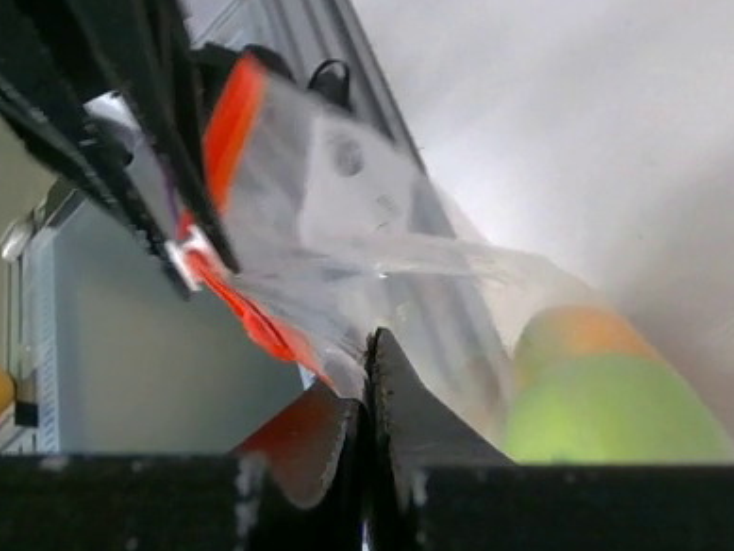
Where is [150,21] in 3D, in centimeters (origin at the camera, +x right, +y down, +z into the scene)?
(-5.5, -6.5, 18.7)

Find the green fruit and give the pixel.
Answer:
(616, 410)

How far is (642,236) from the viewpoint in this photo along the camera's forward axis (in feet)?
1.32

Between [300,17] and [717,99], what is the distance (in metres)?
0.41

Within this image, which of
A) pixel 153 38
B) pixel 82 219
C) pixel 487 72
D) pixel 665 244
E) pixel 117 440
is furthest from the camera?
pixel 82 219

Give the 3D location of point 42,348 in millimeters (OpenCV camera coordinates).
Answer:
(-381, 85, 868)

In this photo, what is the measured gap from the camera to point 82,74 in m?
0.19

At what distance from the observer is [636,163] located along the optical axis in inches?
16.50

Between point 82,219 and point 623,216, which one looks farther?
point 82,219

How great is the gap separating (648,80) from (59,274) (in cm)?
72.4

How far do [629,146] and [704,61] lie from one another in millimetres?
61

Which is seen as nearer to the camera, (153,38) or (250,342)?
(153,38)

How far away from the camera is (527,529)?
35 mm

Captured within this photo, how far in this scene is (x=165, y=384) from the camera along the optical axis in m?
0.68

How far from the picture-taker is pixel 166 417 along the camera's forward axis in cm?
65.8

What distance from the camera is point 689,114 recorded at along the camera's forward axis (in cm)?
40.5

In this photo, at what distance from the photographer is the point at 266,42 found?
2.342 feet

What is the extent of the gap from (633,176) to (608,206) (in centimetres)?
2.2
